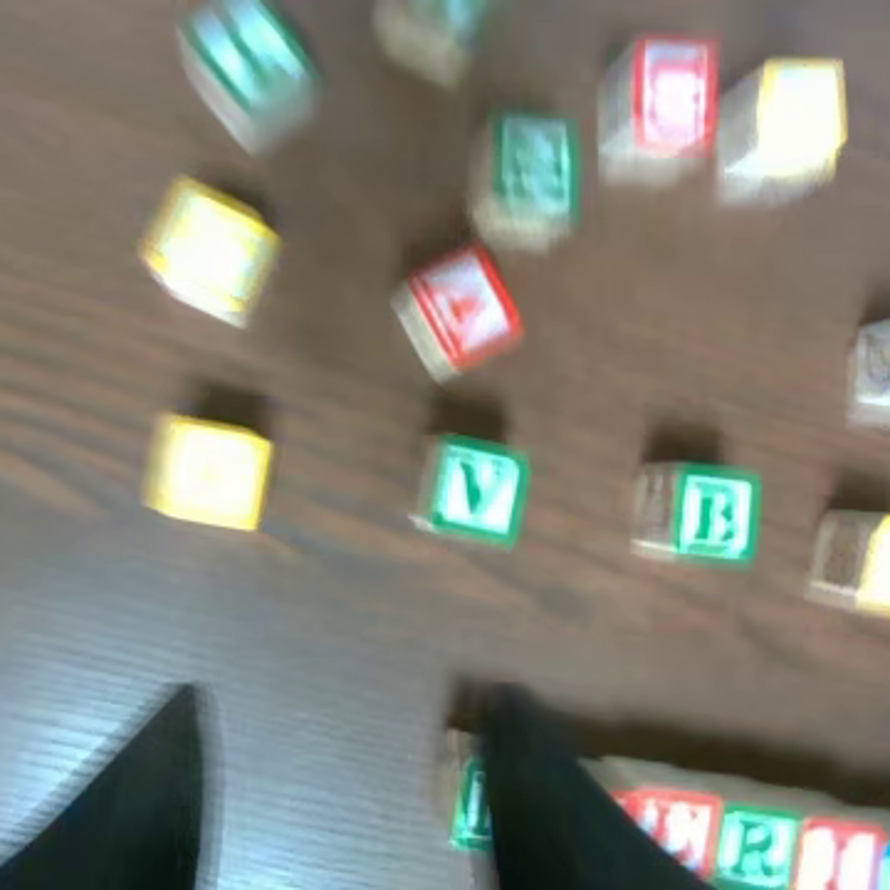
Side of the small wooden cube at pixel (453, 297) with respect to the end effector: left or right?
right
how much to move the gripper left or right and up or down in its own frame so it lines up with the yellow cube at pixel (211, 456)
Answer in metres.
left by 0.039 metres, down by 0.044 metres
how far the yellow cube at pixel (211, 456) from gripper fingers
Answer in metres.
~0.170 metres
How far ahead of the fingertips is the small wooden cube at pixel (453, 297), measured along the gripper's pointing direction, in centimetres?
~19.3 centimetres
